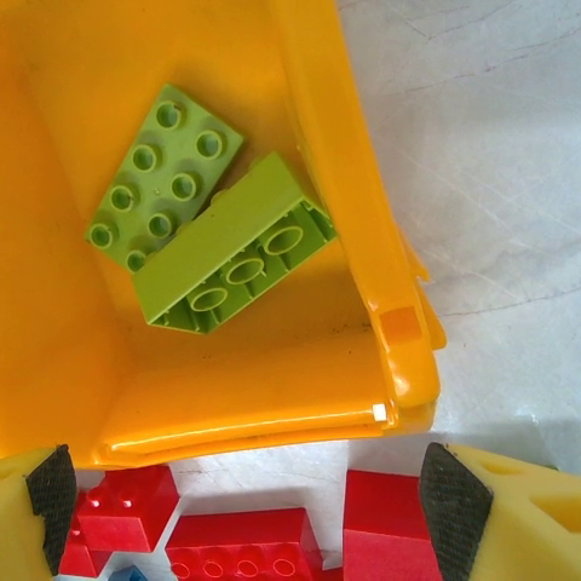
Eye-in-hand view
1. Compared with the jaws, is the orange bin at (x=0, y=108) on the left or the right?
left
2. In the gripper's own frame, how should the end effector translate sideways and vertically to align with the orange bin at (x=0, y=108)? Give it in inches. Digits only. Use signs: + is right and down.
-3.1, -2.3
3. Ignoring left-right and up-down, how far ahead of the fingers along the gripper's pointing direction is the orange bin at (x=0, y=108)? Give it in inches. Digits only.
3.8
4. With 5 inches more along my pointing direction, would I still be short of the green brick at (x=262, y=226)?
Nope
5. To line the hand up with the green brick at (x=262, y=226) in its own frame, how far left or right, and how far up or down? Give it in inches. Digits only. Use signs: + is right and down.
0.2, -1.2
